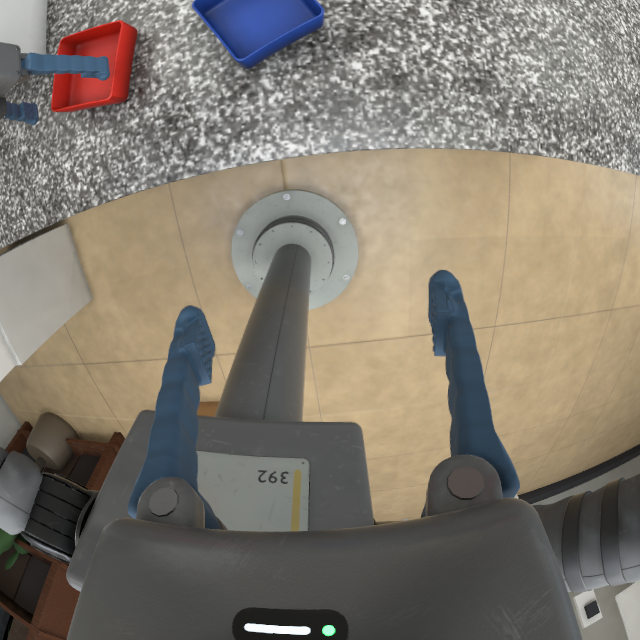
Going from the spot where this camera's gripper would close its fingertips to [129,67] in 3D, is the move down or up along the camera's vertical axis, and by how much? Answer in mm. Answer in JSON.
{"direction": "up", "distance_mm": 339}

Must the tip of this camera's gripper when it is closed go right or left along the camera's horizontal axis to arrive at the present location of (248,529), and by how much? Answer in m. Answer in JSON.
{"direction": "left", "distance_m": 0.067}

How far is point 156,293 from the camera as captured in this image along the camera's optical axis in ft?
4.705

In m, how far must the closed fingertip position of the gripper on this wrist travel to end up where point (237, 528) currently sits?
0.236

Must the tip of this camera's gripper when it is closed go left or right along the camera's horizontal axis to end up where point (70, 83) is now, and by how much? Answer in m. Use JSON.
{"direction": "left", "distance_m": 0.374}

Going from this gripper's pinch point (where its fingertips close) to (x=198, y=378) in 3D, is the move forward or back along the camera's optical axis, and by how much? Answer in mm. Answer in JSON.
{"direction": "back", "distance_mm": 29}

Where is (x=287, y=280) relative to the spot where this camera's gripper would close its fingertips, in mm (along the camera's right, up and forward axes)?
(-88, 104, 693)

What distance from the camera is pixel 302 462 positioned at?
0.334 m

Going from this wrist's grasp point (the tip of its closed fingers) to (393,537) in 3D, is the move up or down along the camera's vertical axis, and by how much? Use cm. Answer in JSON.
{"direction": "down", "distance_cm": 4.4}

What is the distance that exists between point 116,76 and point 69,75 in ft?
0.405

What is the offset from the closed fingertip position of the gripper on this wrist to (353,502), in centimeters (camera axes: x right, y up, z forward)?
(3.7, -19.3, 11.4)

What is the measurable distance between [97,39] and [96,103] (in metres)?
0.127

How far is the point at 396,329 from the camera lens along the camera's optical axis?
1.541 metres

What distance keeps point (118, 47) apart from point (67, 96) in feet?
0.429

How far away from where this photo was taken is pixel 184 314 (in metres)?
0.162

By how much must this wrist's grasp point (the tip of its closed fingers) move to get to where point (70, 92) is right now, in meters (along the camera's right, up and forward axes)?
(-0.375, 0.339, 0.108)

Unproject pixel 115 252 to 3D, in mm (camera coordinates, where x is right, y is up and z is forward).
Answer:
(-1007, 332, 1319)

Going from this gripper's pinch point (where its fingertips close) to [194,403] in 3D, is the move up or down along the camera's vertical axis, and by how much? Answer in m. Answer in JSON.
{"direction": "down", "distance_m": 0.041}

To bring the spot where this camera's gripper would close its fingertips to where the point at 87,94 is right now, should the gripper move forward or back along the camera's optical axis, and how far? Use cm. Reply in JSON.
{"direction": "forward", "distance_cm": 11.8}

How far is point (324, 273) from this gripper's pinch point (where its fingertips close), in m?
1.086
